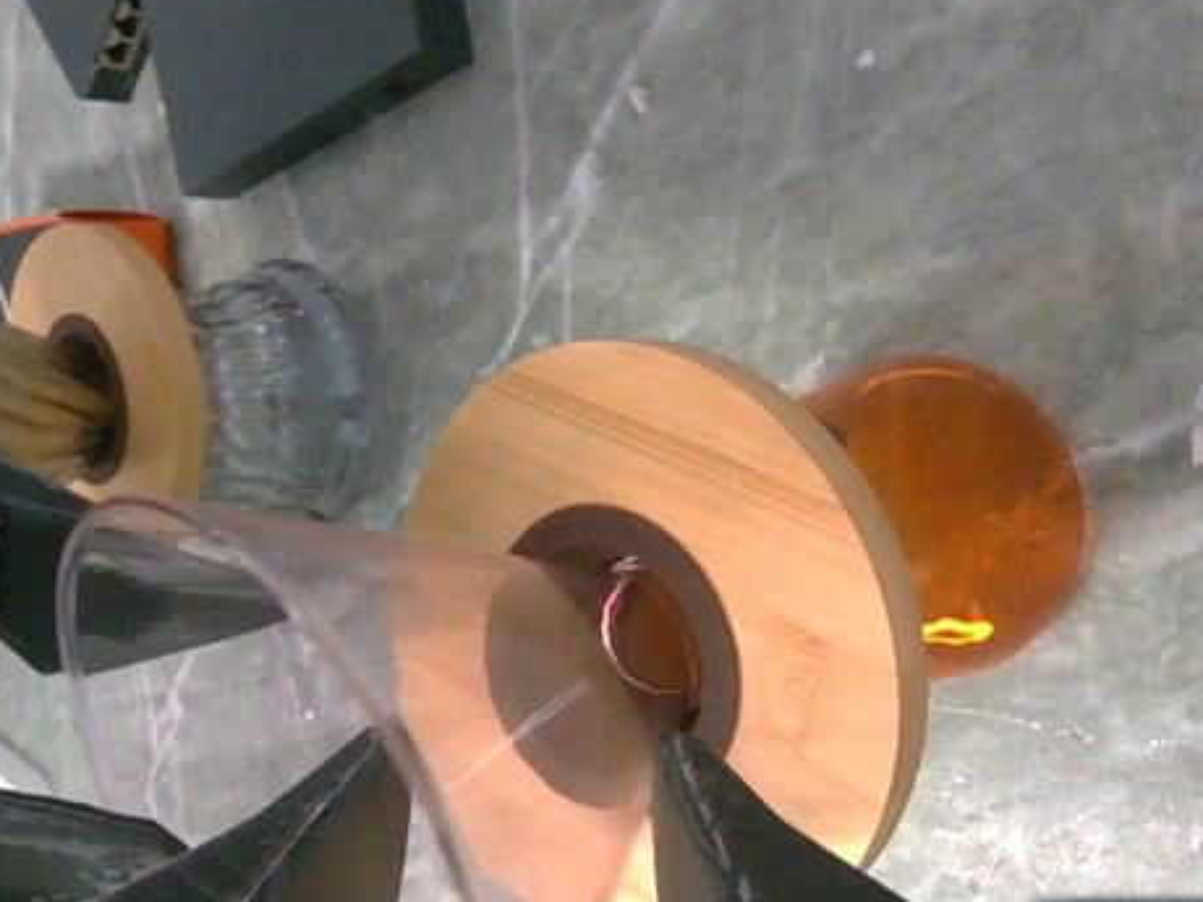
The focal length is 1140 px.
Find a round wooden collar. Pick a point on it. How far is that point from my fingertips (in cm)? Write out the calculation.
Where the fingertips would meet: pixel (530, 752), depth ≈ 14.9 cm
Round wooden collar: pixel (649, 432), depth ≈ 20.1 cm
Ahead = object depth − fingertip depth = 20.1 − 14.9 = 5.2 cm
Right of the fingertips ≈ 1.9 cm
Down from the fingertips ≈ -5.0 cm
Distance = √(ahead² + right² + down²) = √(5.2² + 1.9² + (-5.0)²) = 7.5 cm
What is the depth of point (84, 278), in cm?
38.5
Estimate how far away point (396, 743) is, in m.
0.135
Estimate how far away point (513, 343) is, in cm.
40.7
